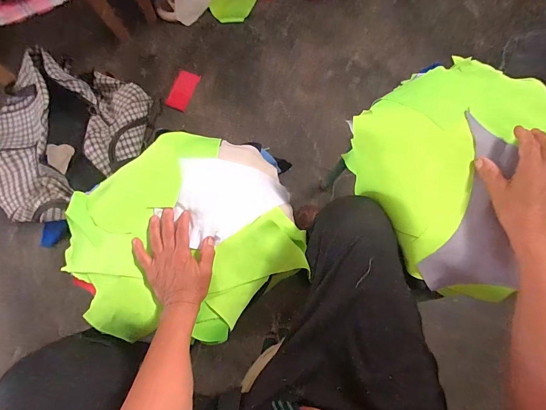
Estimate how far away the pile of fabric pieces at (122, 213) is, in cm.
56.6
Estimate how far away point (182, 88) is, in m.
1.003
